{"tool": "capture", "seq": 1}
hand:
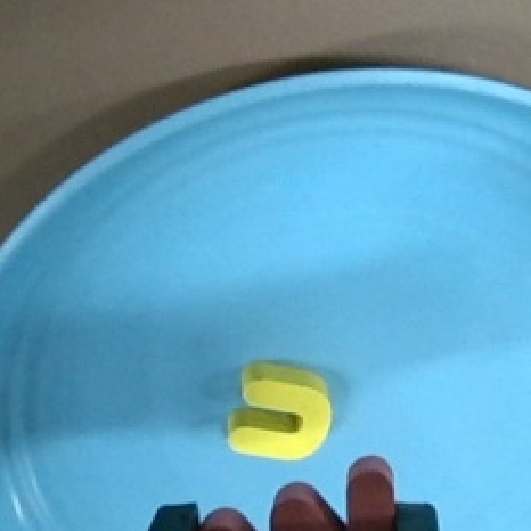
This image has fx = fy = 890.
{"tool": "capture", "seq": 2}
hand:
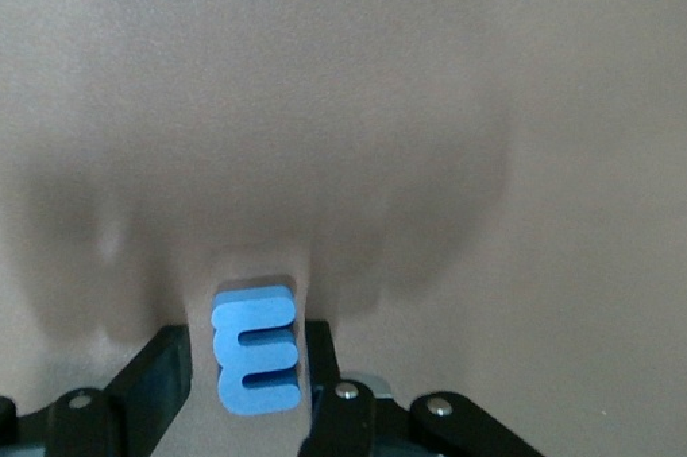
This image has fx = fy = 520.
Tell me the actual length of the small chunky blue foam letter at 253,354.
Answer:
3.6 centimeters
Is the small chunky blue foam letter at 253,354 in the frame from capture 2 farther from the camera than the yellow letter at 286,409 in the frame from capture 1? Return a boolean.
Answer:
false
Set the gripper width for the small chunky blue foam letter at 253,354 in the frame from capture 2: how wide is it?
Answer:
2.3 centimeters
